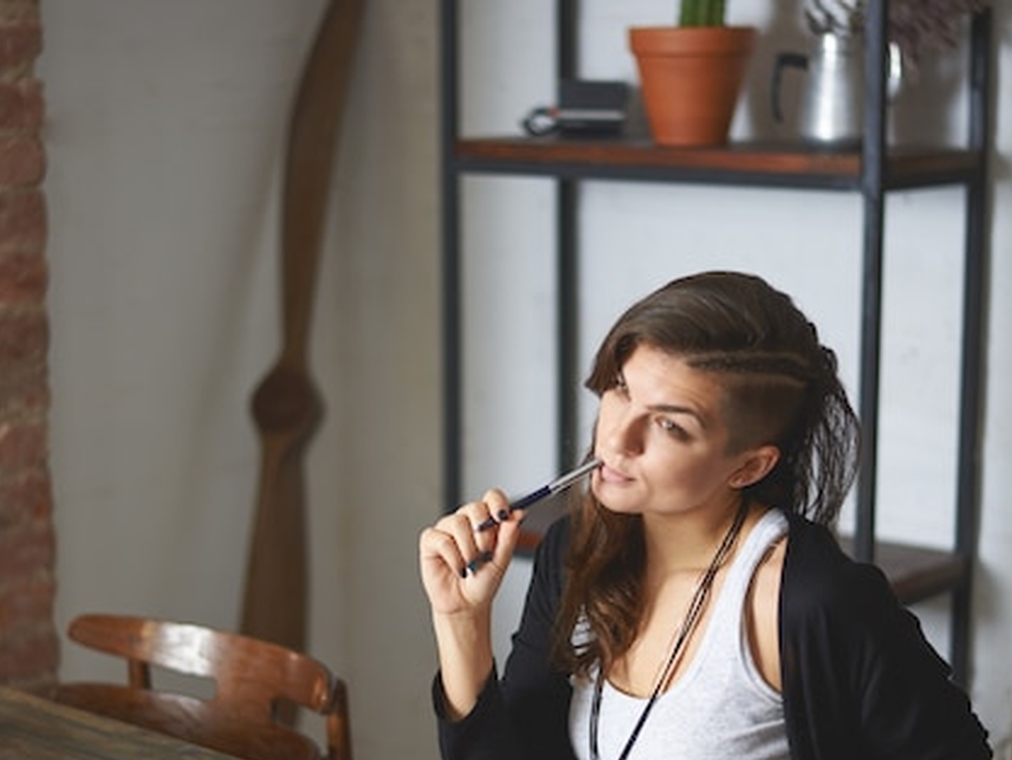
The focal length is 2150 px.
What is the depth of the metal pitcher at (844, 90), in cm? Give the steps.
Endpoints: (770, 88), (901, 88)
True size ≈ 19.6 cm
Apparent size = 901 − 770 = 131 px
Distance = focal length × true size ÷ apparent size = 2150 × 19.6 ÷ 131 = 321.7 cm
